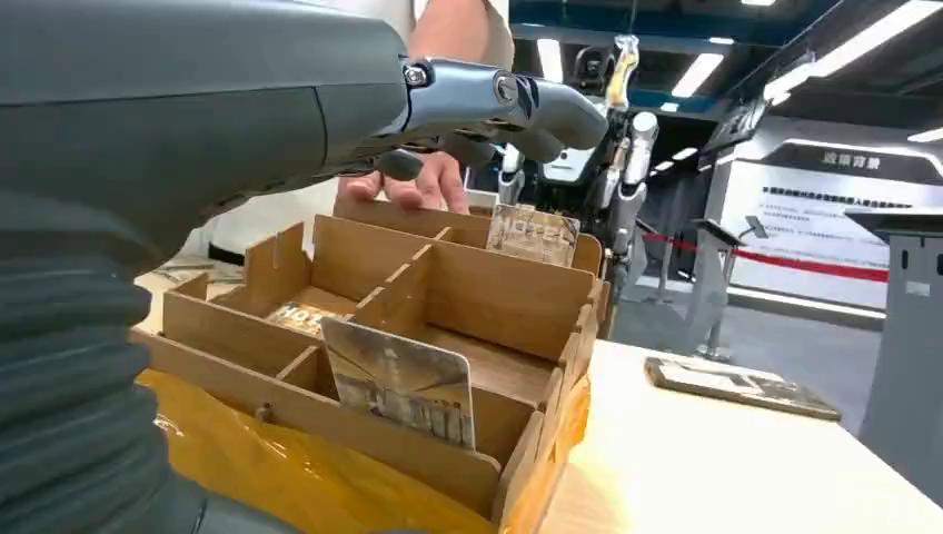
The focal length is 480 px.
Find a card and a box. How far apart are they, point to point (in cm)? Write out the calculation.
Card: pixel (532, 234), depth ~ 29.9 cm
Box: pixel (505, 308), depth ~ 28.3 cm
Difference across the image ~ 4.9 cm
Depth difference = 29.9 - 28.3 = 1.6 cm
Total distance = sqrt(difference across the image**2 + depth difference**2) = sqrt(4.9**2 + 1.6**2) = 5.2 cm
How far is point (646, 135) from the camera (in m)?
1.882
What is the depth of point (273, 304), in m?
0.297
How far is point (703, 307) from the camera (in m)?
3.127
